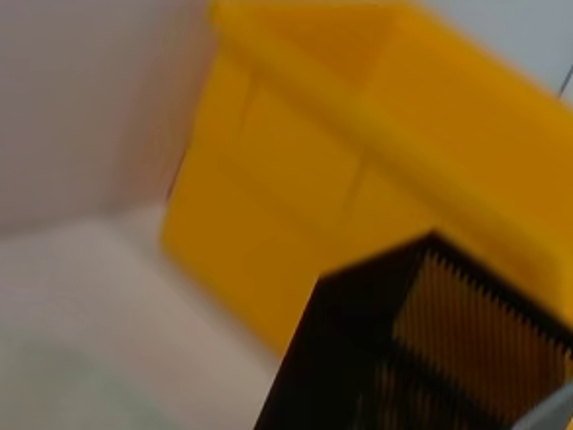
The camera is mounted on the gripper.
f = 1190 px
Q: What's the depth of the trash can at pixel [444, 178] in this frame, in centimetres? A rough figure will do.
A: about 42cm
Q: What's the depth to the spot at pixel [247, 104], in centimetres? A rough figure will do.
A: about 48cm
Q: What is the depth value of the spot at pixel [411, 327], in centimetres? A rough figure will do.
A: about 42cm
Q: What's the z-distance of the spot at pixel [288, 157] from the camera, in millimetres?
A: about 471mm
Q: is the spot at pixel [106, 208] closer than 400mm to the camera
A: no
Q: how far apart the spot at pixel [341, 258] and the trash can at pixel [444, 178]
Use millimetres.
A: about 63mm
